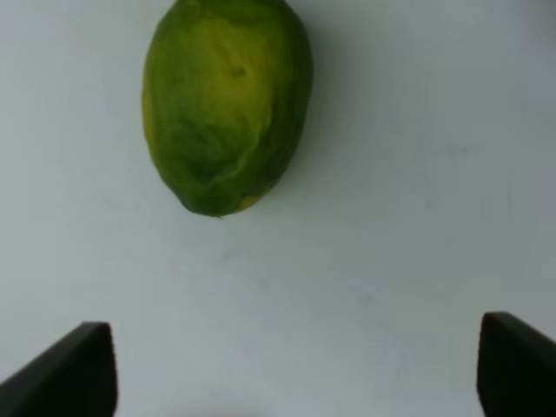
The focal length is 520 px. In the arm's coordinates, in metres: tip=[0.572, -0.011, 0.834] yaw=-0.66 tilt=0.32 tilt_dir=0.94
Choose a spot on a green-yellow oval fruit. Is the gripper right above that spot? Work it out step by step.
Green-yellow oval fruit: pixel (228, 80)
Where the gripper would land: (290, 263)
Error right in the image ≈ -0.020 m
Error up in the image ≈ 0.069 m
Image right, in the arm's axes = (cos(yaw), sin(yaw)) = (cos(-0.66), sin(-0.66)) = (0.790, -0.613)
Image up, in the arm's axes = (-sin(yaw), cos(yaw)) = (0.613, 0.790)
Move = error right * image right + error up * image up = -0.020 * (0.790, -0.613) + 0.069 * (0.613, 0.790) = (0.026, 0.067) m
Goal = tip + move = (0.572, -0.011) + (0.026, 0.067) = (0.598, 0.056) m
Distance to move = sqrt(0.026^2 + 0.067^2) = 0.072 m
Lined up (within 0.02 m)? 0.072 >= 0.02, so no
